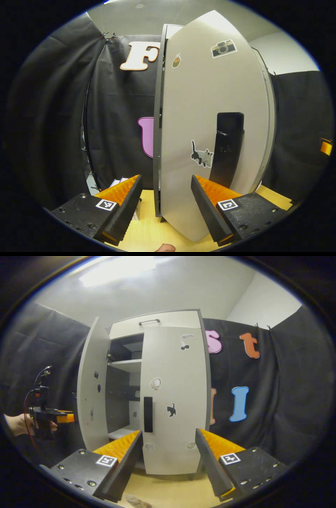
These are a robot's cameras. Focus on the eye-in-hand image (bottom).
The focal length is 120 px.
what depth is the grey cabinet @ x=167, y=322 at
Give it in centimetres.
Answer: 49.0 centimeters.
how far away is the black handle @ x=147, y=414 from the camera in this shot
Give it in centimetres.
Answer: 38.0 centimeters, roughly.
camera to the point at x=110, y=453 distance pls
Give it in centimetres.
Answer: Looks like 7.9 centimeters.
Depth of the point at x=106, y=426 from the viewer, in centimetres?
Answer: The depth is 46.6 centimeters.
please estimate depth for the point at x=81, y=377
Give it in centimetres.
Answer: I'd say 30.1 centimeters.
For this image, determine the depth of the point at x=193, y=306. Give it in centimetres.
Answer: I'd say 170.9 centimeters.
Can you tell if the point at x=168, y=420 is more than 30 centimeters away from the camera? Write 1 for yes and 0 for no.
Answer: 1
